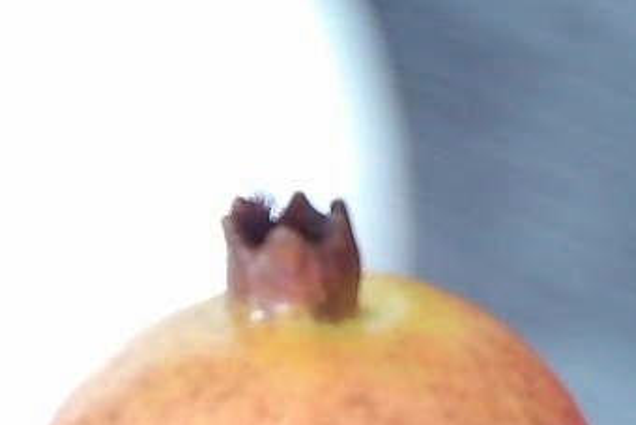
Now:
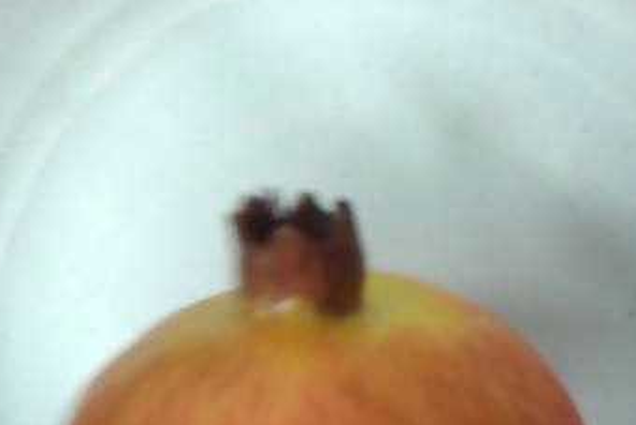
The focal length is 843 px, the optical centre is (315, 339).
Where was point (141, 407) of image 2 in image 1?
moved
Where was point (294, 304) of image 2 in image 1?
moved
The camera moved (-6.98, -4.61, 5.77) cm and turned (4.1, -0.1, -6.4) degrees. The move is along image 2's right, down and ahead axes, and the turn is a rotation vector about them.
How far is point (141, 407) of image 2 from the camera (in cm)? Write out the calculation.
Same point in image 1: it moved, so can't triangulate
Estimated depth ≈ 9.6 cm
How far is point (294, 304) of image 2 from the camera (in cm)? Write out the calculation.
Same point in image 1: it moved, so can't triangulate
Estimated depth ≈ 9.8 cm
